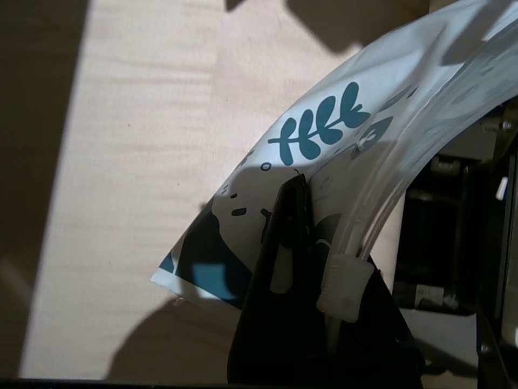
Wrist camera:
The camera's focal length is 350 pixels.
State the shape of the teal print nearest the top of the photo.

A leafy sprig with rounded leaves

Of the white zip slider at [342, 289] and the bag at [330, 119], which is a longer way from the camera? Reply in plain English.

Farther: the bag

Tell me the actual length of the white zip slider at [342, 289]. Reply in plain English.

Estimated 0.014 meters.

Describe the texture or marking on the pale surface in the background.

It has a faint, light wood grain.

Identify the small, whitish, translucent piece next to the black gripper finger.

It is the slider of a zip on a plastic bag.

